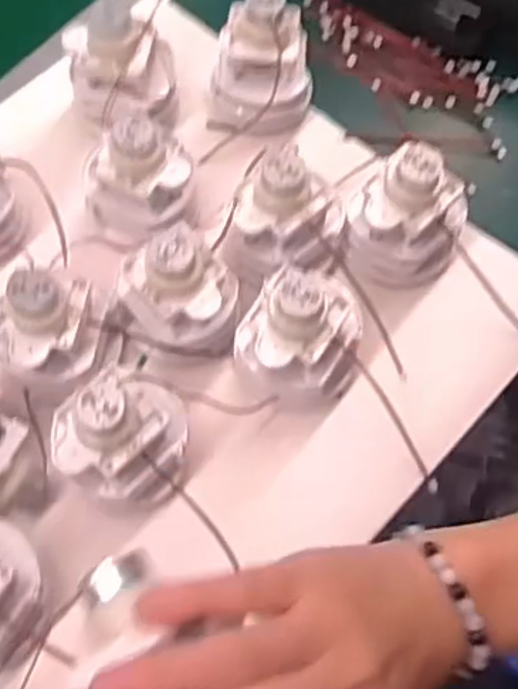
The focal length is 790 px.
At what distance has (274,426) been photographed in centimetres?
46.0

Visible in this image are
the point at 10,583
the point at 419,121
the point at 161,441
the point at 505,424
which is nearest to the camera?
the point at 10,583

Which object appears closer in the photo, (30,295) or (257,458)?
(30,295)

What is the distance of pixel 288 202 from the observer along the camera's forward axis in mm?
440

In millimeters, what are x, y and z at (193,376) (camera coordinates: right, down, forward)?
(-39, 19, 468)

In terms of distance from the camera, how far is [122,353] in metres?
0.47

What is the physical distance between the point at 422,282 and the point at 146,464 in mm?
207

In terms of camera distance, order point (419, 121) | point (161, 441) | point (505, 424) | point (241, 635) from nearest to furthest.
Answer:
point (241, 635)
point (161, 441)
point (419, 121)
point (505, 424)

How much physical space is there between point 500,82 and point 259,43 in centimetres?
18.2

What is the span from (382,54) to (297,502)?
324 mm

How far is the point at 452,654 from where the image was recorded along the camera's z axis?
0.911ft

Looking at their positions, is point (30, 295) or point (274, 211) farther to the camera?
point (274, 211)

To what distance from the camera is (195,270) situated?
1.370 feet

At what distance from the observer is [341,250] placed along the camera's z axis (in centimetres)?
49.0

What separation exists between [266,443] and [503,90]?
0.994ft

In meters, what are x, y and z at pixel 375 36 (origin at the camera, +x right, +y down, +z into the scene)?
(0.083, -0.221, 0.567)

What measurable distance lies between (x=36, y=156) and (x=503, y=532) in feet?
1.23

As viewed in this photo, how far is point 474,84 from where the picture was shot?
55.9 cm

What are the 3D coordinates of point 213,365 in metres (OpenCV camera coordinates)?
(-0.027, 0.012, 0.470)

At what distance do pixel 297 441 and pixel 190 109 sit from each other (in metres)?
0.24

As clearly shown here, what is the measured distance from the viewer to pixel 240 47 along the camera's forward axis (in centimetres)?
49.5

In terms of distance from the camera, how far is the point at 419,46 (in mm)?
566

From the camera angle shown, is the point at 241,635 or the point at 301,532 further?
the point at 301,532
